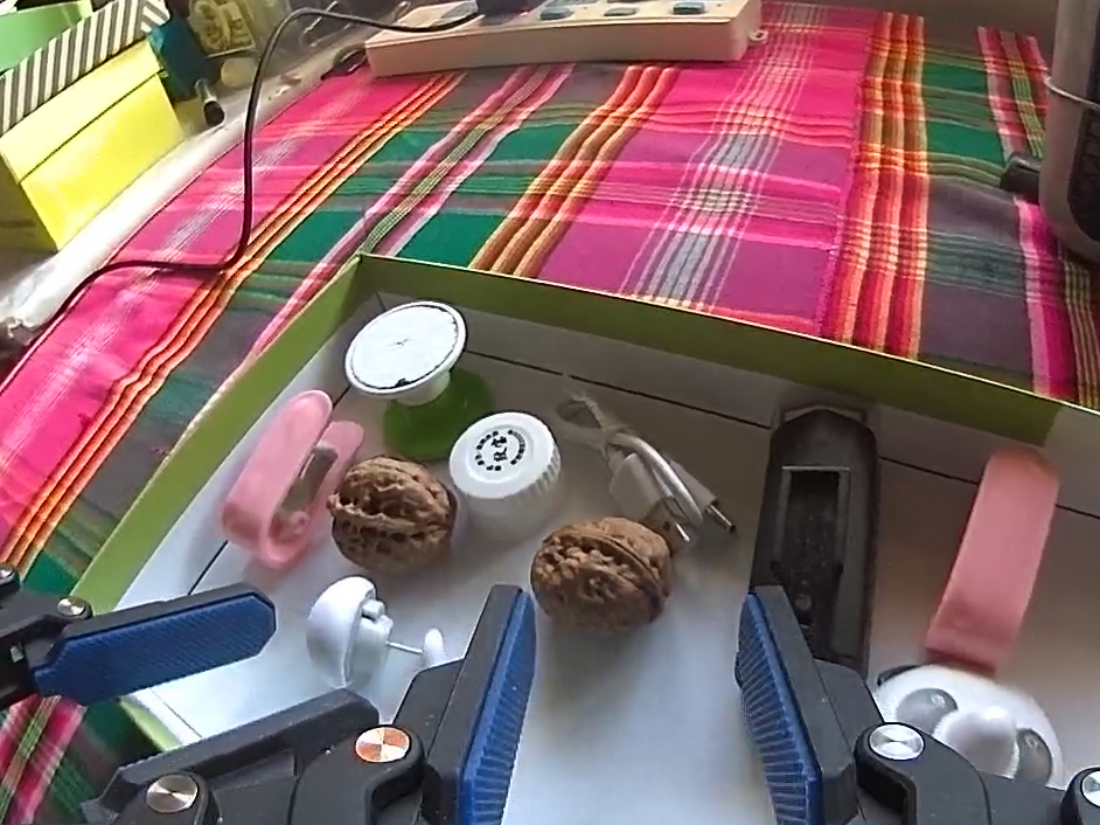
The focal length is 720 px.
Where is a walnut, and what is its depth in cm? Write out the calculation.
Pixel: (599, 579)
Endpoints: (531, 575), (668, 575)
Span in pixels = 668 - 531 = 137 px
True span ≈ 2.8 cm
Distance = focal length · true span / span in pixels = 720 · 2.8 / 137 = 14.7 cm
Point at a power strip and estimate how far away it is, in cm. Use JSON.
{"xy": [690, 19], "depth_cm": 34.3}
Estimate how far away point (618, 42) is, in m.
0.36
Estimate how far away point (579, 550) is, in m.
0.15
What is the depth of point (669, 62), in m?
0.36
